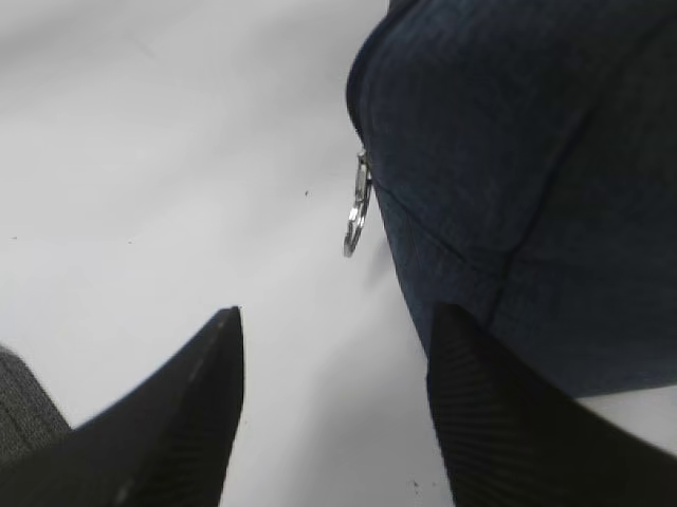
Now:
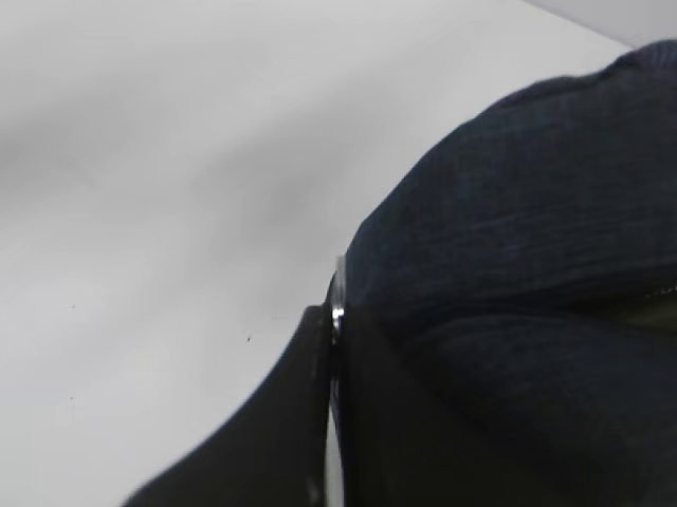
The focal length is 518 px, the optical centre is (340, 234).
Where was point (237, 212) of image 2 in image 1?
[285, 76]
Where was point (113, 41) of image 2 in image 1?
out of view
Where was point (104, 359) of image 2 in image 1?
[152, 213]
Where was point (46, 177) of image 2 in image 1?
[94, 52]
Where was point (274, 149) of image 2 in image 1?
[325, 14]
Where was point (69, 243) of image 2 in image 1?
[117, 110]
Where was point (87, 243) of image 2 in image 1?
[134, 109]
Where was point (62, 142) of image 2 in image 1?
[110, 18]
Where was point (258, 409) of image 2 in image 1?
on the gripper
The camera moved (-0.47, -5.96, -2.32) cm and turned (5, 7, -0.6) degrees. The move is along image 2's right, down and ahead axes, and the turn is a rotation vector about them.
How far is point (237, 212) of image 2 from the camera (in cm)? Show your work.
Match in image 1: (285, 76)
Lens distortion: small
Without the rotation = (285, 76) rotated by (-5, -7, 0.6) degrees = (223, 121)
Disparity in y = 121 − 212 = -91 px
Pixels from centre = 121 − 234 = -113 px
Depth = (focal length × move down − pixels from centre × move ahead) / disparity = (518 × (-5.96) − (-113) × (-2.32)) / (-91) = (-3087.28 − 262.16) / (-91) = -3349.44 / (-91) = 36.8 cm
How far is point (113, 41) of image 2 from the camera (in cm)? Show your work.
Match in image 1: out of view, so can't triangulate
Estimated depth ≈ 49.6 cm
